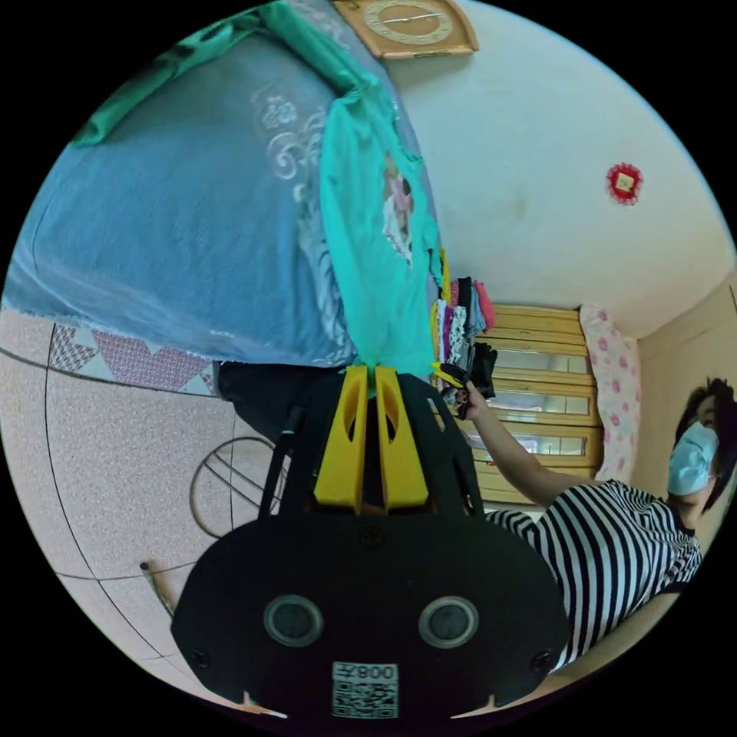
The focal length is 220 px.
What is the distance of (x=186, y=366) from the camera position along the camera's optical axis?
504mm

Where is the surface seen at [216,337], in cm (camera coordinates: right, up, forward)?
(-16.0, 3.9, 18.5)

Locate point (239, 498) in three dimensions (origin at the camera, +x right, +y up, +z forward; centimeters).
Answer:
(-53.8, -49.5, 68.3)

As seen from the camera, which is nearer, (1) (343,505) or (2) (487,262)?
(1) (343,505)

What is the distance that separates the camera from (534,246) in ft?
3.807

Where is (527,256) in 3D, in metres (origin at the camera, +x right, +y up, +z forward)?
(1.220, 0.933, 1.290)

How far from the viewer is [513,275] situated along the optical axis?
5.143 feet

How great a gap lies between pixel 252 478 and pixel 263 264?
896mm

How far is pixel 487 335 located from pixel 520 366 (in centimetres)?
47.6

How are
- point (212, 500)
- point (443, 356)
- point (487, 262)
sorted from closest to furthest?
1. point (212, 500)
2. point (443, 356)
3. point (487, 262)

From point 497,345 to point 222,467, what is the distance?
94.48 inches

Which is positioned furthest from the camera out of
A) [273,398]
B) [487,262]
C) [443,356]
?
[487,262]

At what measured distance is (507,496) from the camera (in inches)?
65.85

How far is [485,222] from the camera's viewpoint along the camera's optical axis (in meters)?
1.105

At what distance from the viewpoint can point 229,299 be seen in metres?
0.148

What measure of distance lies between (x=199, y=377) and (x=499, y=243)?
191.3 centimetres

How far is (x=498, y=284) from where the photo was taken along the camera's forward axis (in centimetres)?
177.0

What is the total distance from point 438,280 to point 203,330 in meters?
1.256

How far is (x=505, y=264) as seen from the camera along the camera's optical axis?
1.461 meters

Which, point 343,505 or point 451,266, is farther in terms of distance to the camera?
point 451,266

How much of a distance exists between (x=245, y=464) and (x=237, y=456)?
2.09 inches

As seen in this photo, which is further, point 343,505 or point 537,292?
point 537,292

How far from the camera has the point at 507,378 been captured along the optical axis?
1.973 meters
